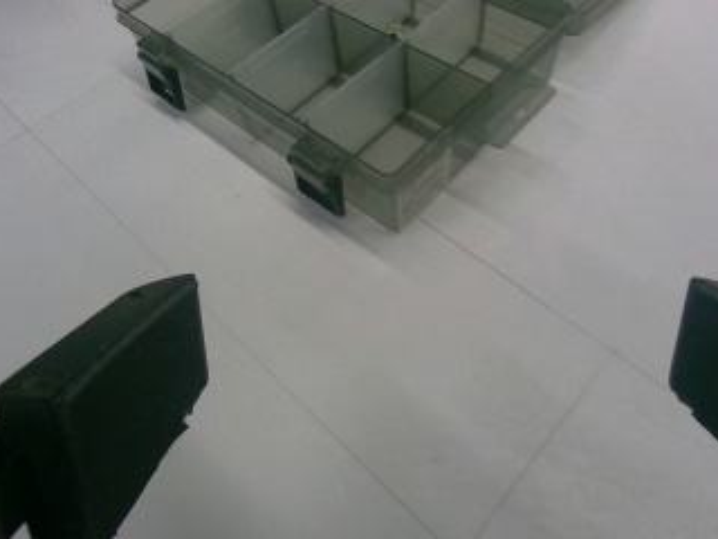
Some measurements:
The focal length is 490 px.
* **camera range to pixel column 407, row 400:** 7.1 inches
* **pixel column 135, row 275 depth value:** 8.8 inches
* **pixel column 75, row 55 observed depth:** 12.2 inches
* **pixel column 375, row 466 z-depth:** 6.8 inches
* **camera-to-pixel column 584, row 111 distance:** 9.3 inches
* **more distant of pixel column 155, row 320 / pixel column 566, row 281:** pixel column 566, row 281
* **pixel column 135, row 275 to pixel column 407, row 400 straight line:** 5.3 inches
